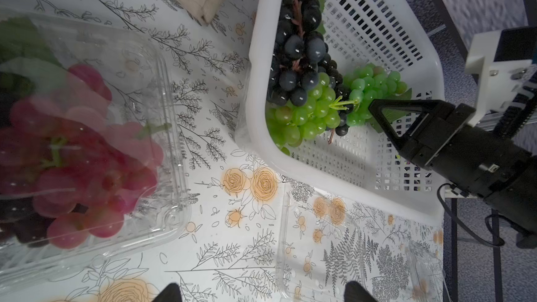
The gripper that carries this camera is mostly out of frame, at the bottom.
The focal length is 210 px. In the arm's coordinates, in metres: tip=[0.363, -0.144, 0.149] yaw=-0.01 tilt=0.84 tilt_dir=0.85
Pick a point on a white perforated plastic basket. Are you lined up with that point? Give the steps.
White perforated plastic basket: at (375, 32)
Spot straight below the gripper: (182, 244)
Error right in the image ≈ 0.239 m
Error up in the image ≈ 0.265 m
Image right, in the arm's axes = (cos(yaw), sin(yaw)) = (cos(-0.01), sin(-0.01)) = (1.000, -0.010)
Image up, in the arm's axes = (-sin(yaw), cos(yaw)) = (0.010, 1.000)
Move = error right * image right + error up * image up = 0.239 * (1.000, -0.010) + 0.265 * (0.010, 1.000) = (0.242, 0.263) m
Target = tip + move = (0.363, -0.144) + (0.242, 0.263) = (0.605, 0.119) m
Distance to move = sqrt(0.242^2 + 0.263^2) = 0.357 m
Lined up (within 0.02 m)? 0.357 >= 0.02, so no
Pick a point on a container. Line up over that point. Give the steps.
Container: at (64, 156)
Spot straight below the gripper: (182, 244)
Error right in the image ≈ -0.079 m
Error up in the image ≈ 0.059 m
Image right, in the arm's axes = (cos(yaw), sin(yaw)) = (cos(-0.01), sin(-0.01)) = (1.000, -0.010)
Image up, in the arm's axes = (-sin(yaw), cos(yaw)) = (0.010, 1.000)
Move = error right * image right + error up * image up = -0.079 * (1.000, -0.010) + 0.059 * (0.010, 1.000) = (-0.078, 0.060) m
Target = tip + move = (0.363, -0.144) + (-0.078, 0.060) = (0.285, -0.084) m
Distance to move = sqrt((-0.078)^2 + 0.060^2) = 0.098 m
Lined up before moving (within 0.02 m)? 0.098 >= 0.02, so no
